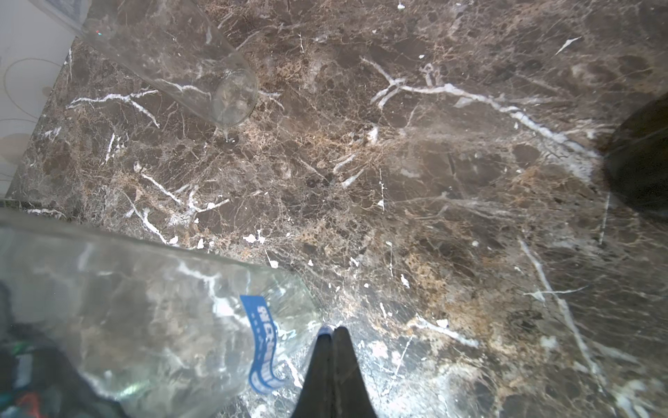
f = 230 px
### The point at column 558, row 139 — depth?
16.4 centimeters.

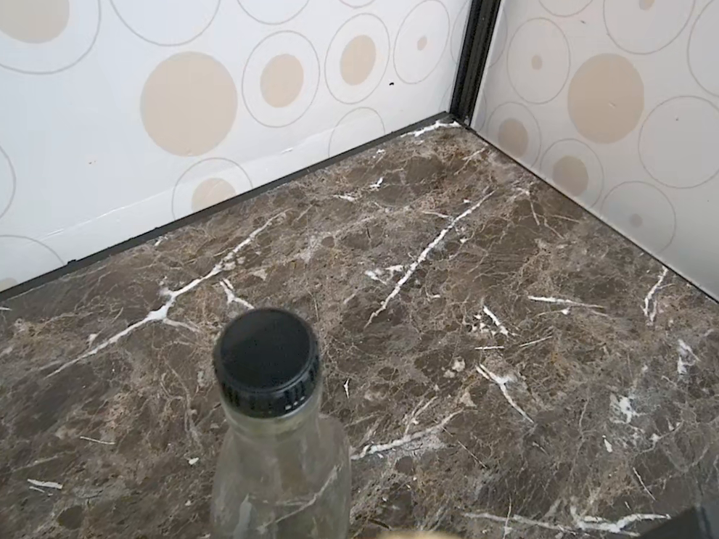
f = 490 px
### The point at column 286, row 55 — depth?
57.8 centimeters.

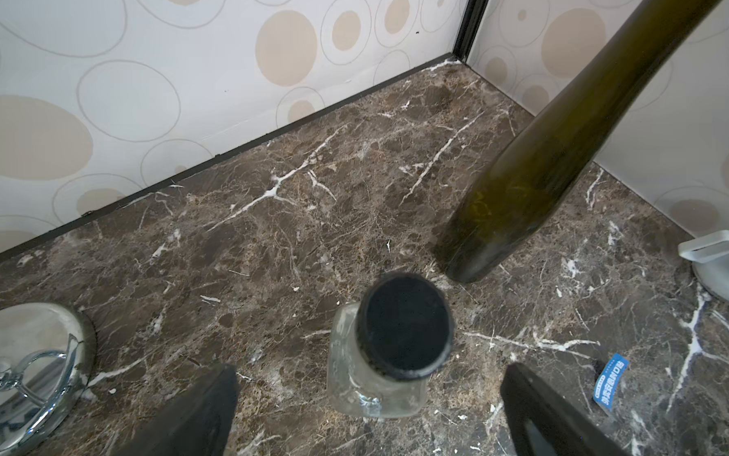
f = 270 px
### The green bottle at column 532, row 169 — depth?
20.7 centimeters.

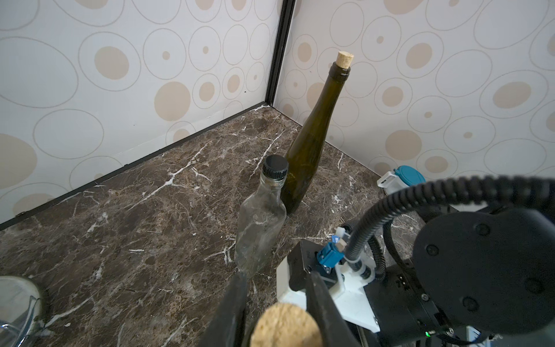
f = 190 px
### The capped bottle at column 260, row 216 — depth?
25.2 centimeters.

